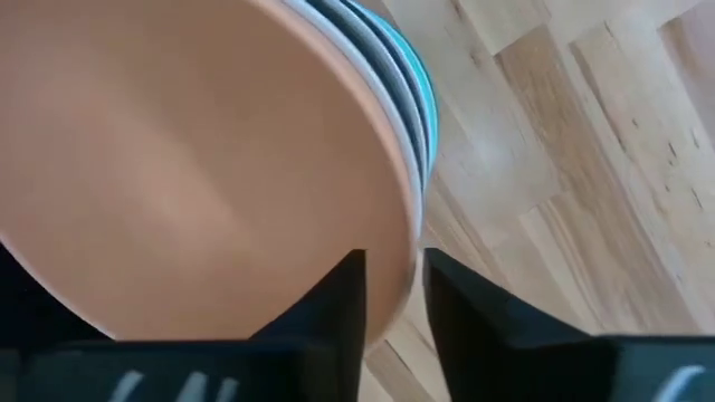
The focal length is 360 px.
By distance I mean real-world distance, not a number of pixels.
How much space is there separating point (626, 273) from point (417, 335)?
0.653 feet

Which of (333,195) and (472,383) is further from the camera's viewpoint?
(333,195)

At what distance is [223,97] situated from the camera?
0.146 m

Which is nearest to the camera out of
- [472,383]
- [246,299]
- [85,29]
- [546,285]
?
[472,383]

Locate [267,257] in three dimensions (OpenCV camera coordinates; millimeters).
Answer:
(-44, 25, 167)

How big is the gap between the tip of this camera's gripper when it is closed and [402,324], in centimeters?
29.5

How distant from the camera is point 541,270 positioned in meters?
0.321

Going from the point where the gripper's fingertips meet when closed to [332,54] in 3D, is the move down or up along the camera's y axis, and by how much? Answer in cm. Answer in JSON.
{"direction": "up", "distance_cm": 5.3}

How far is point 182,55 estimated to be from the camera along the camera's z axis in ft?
0.441

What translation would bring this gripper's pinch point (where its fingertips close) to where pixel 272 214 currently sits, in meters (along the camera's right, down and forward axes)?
(-0.052, -0.013, 0.055)

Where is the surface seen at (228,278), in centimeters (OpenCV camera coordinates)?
(-6.2, 3.5, 16.7)

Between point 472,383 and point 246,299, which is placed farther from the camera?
point 246,299

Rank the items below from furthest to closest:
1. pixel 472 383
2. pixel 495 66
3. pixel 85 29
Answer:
pixel 495 66, pixel 85 29, pixel 472 383

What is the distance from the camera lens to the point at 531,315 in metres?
0.066

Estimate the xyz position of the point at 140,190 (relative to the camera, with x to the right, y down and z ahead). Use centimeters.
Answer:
(-10.0, -0.5, 16.1)

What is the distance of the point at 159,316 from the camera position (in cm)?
15.8

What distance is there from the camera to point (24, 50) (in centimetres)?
11.9

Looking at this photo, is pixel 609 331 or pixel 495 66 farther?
pixel 609 331

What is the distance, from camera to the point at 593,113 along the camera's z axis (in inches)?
10.42

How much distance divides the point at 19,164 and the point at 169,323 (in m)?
0.083

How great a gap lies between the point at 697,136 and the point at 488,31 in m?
0.165

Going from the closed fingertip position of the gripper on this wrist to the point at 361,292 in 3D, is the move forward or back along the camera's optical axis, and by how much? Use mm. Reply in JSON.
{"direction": "back", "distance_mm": 27}

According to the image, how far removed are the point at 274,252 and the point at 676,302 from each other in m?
0.338

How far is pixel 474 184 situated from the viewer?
306 millimetres

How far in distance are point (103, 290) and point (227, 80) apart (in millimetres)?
103

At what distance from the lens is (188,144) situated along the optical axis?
15.9 centimetres

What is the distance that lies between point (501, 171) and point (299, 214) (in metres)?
0.198
